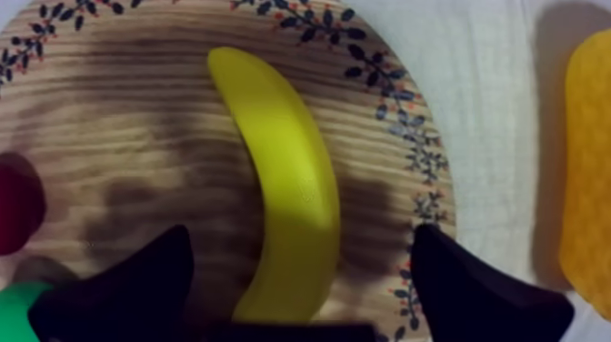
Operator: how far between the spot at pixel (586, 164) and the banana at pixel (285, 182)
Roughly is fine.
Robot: 18 cm
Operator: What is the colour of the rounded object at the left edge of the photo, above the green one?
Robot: Dark red
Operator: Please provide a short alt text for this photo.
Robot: A toy banana lies on a round wood-grain plate with a leafy border, between the dark fingers of a gripper.
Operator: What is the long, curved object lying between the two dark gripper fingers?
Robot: A banana, apparently a toy
